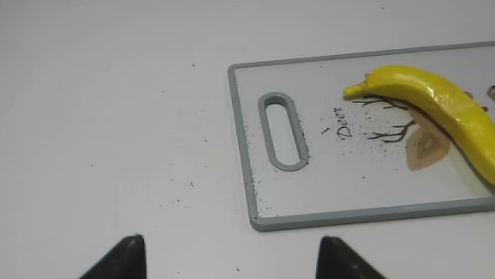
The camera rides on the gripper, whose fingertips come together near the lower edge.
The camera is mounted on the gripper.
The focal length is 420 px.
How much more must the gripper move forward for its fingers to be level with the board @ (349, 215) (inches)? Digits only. 9.2
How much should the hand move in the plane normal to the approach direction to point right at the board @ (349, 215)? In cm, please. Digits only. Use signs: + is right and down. (10.9, 10.9)
